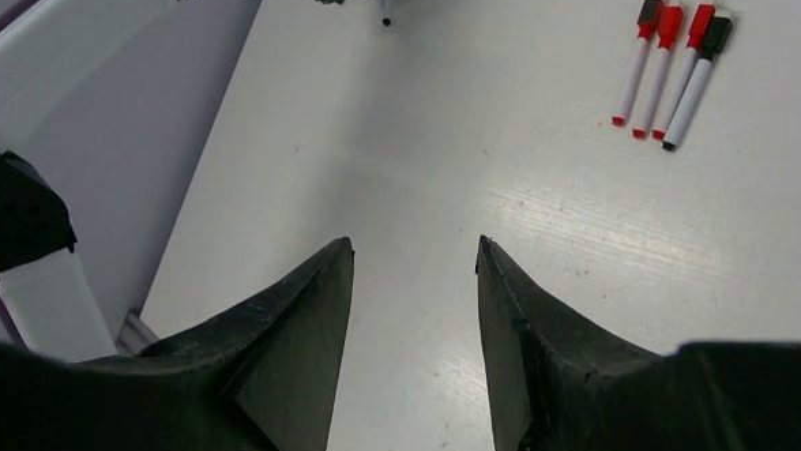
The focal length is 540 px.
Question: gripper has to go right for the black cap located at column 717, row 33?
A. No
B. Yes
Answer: B. Yes

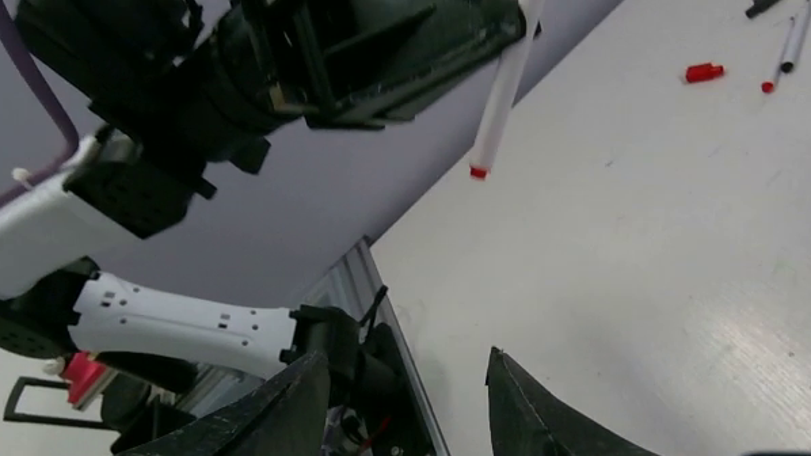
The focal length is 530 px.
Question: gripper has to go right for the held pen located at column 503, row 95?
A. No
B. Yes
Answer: B. Yes

